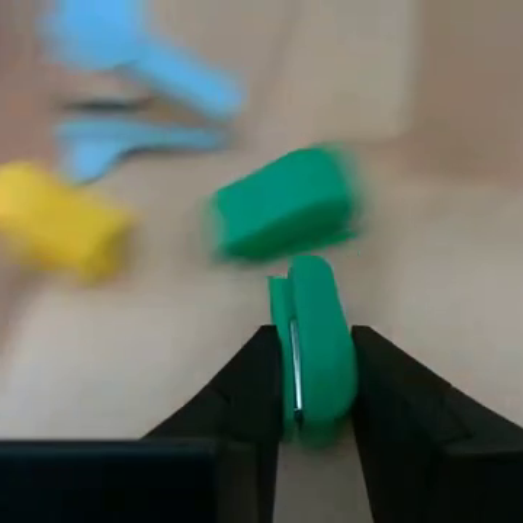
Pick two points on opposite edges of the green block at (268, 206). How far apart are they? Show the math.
Real size ≈ 3.2 cm
Endpoints: (212, 220), (355, 187)
Apparent size = √((355 − 212)² + (220 − 187)²) = 147 px
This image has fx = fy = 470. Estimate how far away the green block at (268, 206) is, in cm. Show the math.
Depth = focal length × real size / apparent size = 470 × 3.2 / 147 = 10.2 cm
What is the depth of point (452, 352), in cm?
9.9
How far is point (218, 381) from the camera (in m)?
0.075
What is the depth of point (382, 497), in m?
0.076
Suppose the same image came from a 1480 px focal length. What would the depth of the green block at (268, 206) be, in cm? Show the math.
Depth = focal length × real size / apparent size = 1480 × 3.2 / 147 = 32.2 cm
